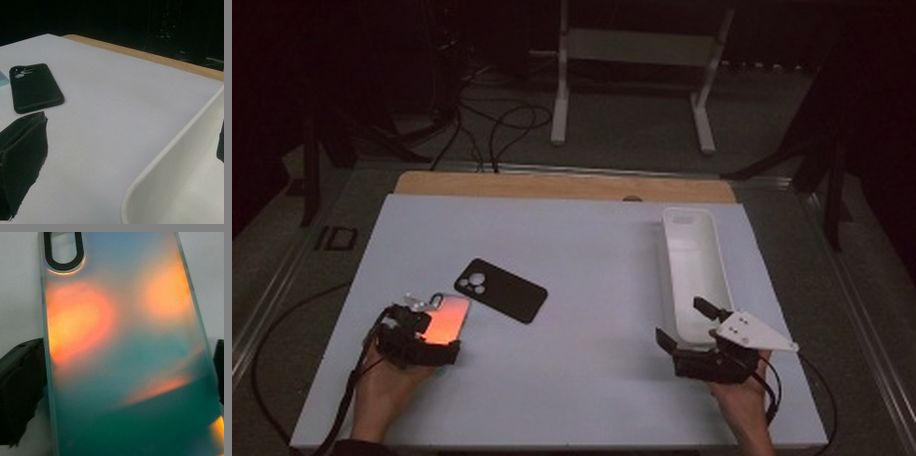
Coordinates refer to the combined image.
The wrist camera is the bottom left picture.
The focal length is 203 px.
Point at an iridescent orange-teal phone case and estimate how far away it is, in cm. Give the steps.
Location: (122, 325)
Edge pixels: (45, 349), (206, 340)
Size in the image = √((206 − 45)² + (349 − 340)²) = 161 px
Actual size ≈ 7.0 cm
Distance = focal length × actual size ÷ size in the image = 203 × 7.0 ÷ 161 = 8.8 cm
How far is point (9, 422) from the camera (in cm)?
6.4
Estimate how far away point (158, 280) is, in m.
0.095
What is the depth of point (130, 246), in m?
0.099
